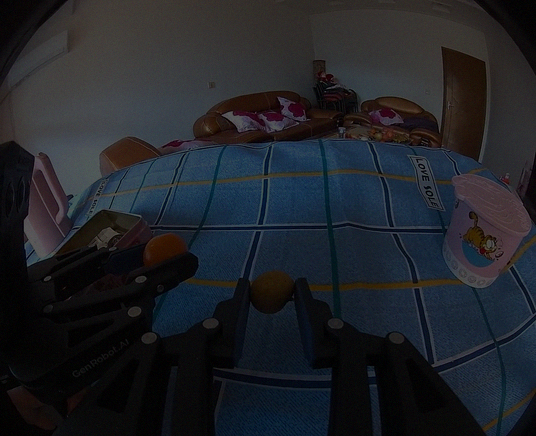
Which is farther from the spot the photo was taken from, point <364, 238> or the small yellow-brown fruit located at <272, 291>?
Point <364, 238>
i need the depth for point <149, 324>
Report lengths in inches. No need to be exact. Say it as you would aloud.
Three inches
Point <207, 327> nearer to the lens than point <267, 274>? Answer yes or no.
Yes
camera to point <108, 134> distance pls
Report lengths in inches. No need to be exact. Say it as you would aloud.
Fifty-nine inches
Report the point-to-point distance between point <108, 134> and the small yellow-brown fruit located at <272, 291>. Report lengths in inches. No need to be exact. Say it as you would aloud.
Ninety-six inches
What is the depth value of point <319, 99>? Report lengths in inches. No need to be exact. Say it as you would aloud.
One hundred twenty-four inches
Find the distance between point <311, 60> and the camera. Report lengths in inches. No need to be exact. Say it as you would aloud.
One hundred eighteen inches
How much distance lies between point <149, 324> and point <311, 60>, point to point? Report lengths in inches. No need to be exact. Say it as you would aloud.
One hundred eighty-one inches
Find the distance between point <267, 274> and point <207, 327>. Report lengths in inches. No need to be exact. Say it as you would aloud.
Two inches
